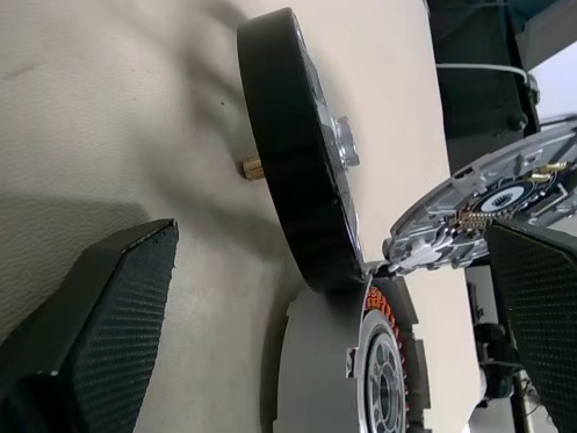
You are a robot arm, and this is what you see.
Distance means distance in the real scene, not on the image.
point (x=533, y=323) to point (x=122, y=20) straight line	11 centimetres
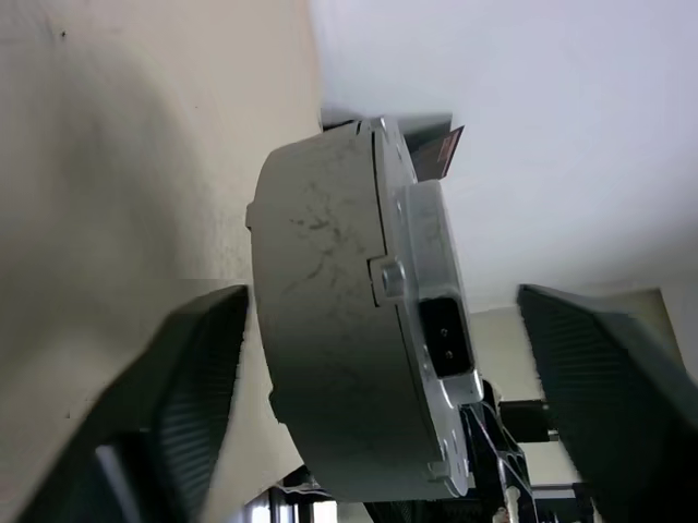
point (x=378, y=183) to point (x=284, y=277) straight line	3 centimetres
